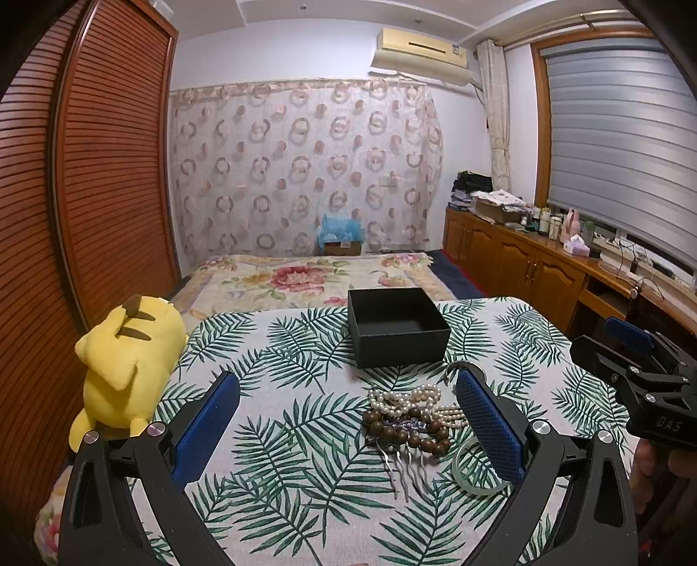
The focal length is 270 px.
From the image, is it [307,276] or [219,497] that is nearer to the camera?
[219,497]

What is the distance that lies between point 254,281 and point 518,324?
112.4 cm

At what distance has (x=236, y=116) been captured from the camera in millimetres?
1631

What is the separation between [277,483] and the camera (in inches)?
7.94

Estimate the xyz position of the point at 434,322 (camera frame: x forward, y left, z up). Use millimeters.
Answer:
(390, -131, -40)

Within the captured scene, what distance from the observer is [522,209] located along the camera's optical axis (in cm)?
153.5

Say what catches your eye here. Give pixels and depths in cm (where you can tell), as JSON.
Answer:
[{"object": "empty black box", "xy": [397, 331]}, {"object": "metal hair comb", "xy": [403, 470], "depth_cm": 21.3}, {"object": "pale green jade bangle", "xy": [473, 475]}, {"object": "yellow plush toy", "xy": [126, 357], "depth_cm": 41.6}]

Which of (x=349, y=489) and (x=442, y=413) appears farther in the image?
(x=442, y=413)

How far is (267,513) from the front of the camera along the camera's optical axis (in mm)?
172

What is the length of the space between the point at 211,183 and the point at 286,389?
2.104m

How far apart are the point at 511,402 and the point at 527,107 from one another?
247.5cm

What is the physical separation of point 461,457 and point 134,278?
1.154m

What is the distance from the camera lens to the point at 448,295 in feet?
3.870

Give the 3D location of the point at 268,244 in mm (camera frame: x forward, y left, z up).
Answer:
(2155, 667, 434)

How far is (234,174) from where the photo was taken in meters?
1.847

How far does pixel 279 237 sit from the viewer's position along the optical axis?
214.5 cm

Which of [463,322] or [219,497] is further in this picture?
[463,322]

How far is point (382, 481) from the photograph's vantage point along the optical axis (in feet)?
0.682
